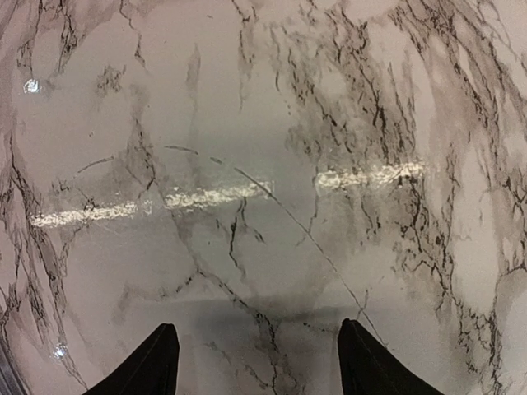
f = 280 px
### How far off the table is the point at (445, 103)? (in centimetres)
0.0

